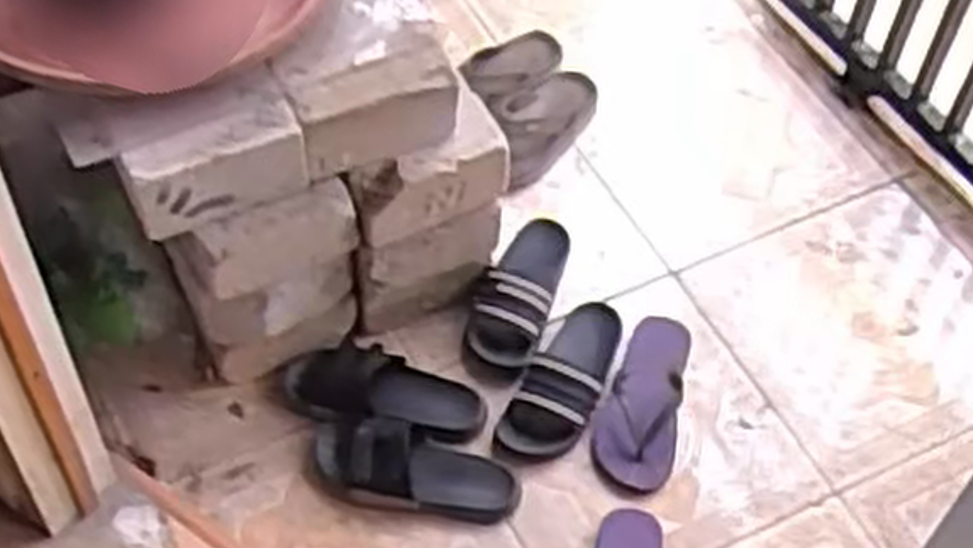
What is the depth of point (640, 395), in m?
1.736
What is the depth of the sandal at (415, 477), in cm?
166.0
